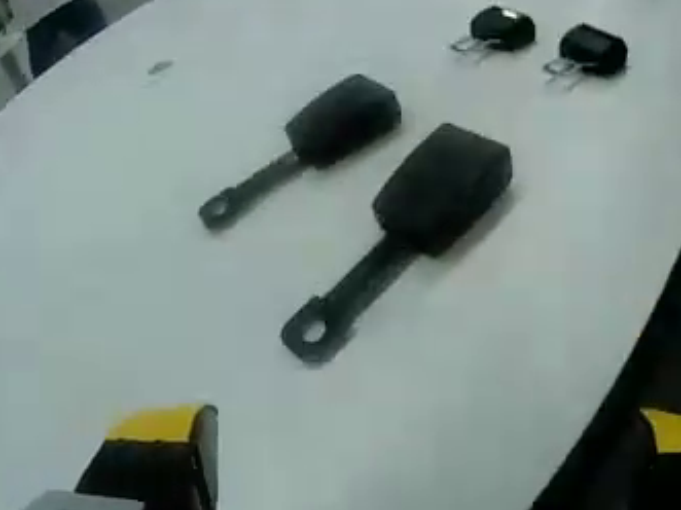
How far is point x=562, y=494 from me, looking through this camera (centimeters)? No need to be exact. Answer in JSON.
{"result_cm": 15}
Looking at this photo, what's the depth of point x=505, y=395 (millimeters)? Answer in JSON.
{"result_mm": 195}
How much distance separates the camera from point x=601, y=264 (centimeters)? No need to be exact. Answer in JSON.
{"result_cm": 23}
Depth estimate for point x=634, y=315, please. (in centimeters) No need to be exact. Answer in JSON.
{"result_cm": 20}
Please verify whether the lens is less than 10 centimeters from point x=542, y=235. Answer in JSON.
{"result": false}
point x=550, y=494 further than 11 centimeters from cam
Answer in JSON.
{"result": true}
